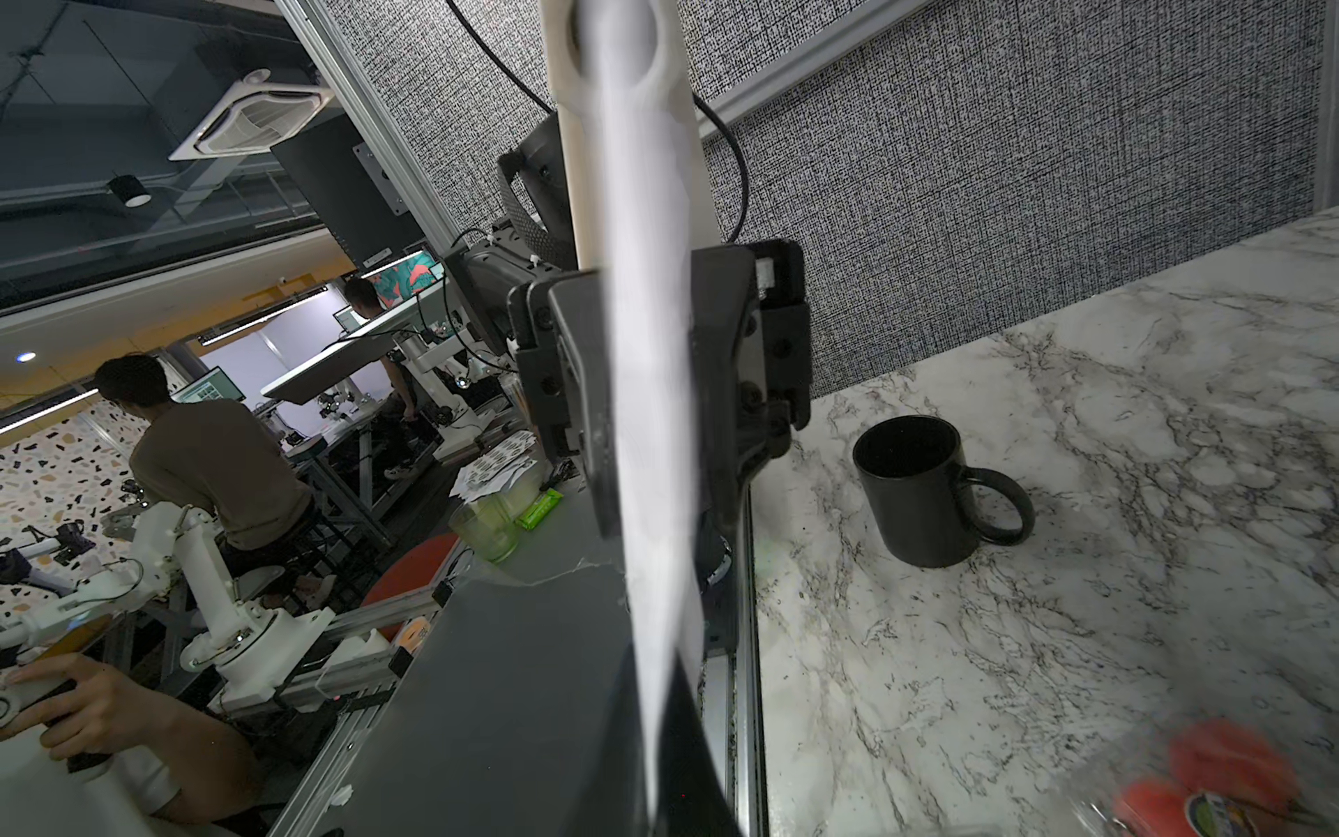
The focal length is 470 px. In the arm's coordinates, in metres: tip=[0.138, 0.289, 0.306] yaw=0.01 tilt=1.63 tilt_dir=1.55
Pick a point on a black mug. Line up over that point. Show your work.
Black mug: pixel (918, 478)
Spot straight below the gripper: below the image
Gap right in the image ≈ 0.142 m
Gap up in the image ≈ 0.262 m
Image right, in the arm's axes = (cos(yaw), sin(yaw)) = (cos(0.01), sin(0.01)) = (1.000, 0.010)
Image up, in the arm's axes = (-sin(yaw), cos(yaw)) = (-0.010, 1.000)
Move = gap right × image right + gap up × image up = 0.142 × (1.000, 0.010) + 0.262 × (-0.010, 1.000) = (0.139, 0.263) m
Target = tip + move = (0.138, 0.289) + (0.139, 0.263) = (0.277, 0.552) m
Length of the move = √(0.139² + 0.263²) = 0.297 m
Lined up before the move (within 0.02 m)? 0.297 ≥ 0.02, so no
